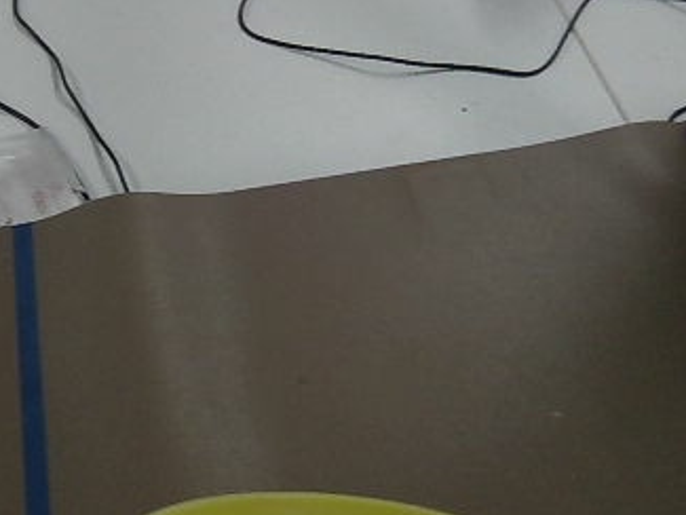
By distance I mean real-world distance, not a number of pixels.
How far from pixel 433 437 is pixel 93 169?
0.246m

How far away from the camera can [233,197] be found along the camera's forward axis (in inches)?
20.04

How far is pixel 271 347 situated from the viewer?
45.8cm

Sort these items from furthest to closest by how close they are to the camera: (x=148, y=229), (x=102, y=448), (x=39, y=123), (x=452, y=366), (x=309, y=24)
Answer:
1. (x=309, y=24)
2. (x=39, y=123)
3. (x=148, y=229)
4. (x=452, y=366)
5. (x=102, y=448)

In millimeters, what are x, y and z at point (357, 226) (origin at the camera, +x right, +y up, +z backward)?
(7, 16, -501)

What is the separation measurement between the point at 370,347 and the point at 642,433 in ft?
0.402

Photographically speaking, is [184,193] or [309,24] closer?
[184,193]

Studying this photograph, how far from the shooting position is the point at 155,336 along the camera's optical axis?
1.500ft

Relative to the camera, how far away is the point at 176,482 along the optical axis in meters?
0.416

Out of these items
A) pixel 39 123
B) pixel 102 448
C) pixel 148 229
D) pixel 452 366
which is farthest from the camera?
pixel 39 123

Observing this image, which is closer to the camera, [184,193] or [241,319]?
[241,319]

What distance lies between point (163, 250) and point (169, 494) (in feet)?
0.422

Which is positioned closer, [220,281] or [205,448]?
[205,448]

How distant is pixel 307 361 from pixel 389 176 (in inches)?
4.78

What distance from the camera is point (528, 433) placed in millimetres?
437

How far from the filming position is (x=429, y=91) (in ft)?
1.941

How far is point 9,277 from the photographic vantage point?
47.3cm

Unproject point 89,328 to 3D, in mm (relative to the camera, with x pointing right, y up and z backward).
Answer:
(-120, -34, -459)

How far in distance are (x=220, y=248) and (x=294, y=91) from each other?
0.473 ft

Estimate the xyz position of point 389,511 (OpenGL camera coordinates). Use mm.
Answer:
(8, -44, -174)

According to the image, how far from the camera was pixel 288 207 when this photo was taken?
50.7 centimetres

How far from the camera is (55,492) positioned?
410 millimetres

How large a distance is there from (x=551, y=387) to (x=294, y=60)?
0.277m
